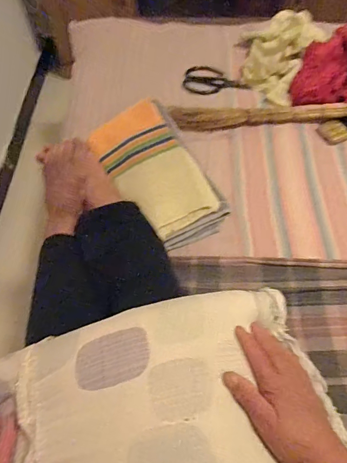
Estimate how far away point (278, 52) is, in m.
0.859
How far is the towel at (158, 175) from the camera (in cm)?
73.9
